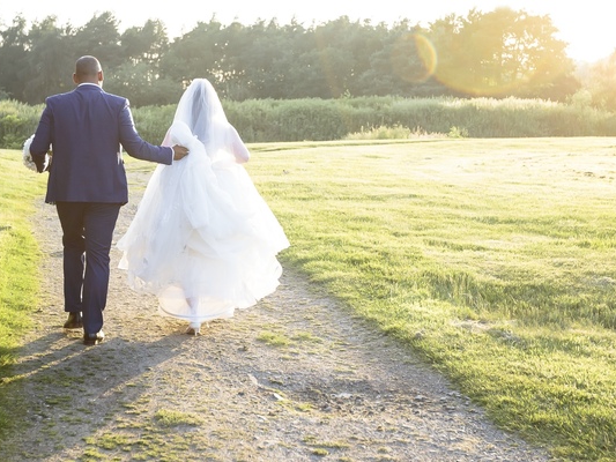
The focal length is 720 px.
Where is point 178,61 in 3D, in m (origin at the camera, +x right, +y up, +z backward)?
(-12.88, 16.84, -72.11)

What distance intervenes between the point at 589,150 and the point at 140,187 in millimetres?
16672

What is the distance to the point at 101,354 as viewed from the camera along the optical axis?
587 centimetres

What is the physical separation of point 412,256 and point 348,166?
11.5m

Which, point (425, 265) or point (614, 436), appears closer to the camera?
point (614, 436)

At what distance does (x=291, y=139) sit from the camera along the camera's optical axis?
40035 mm

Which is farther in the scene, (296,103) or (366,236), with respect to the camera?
(296,103)

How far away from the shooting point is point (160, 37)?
76.6 metres

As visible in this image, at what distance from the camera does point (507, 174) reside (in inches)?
753

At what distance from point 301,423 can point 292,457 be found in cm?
51

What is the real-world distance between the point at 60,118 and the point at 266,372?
8.40 ft

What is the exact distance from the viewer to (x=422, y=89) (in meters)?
61.6

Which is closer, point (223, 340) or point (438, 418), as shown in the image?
point (438, 418)

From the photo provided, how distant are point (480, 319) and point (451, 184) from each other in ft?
34.8

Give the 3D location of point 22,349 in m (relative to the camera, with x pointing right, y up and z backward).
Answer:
(-2.32, -0.96, -5.89)

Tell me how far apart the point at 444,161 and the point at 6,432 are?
2007 centimetres

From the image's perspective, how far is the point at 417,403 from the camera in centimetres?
506

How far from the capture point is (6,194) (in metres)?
14.7

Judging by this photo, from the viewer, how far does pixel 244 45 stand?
7596 centimetres

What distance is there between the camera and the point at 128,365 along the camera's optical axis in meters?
5.63

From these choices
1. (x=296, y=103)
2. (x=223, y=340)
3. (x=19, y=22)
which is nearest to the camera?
(x=223, y=340)

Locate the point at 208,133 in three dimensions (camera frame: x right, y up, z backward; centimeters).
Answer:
(-89, 88, -652)

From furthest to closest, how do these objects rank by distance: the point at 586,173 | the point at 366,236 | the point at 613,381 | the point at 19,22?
the point at 19,22
the point at 586,173
the point at 366,236
the point at 613,381
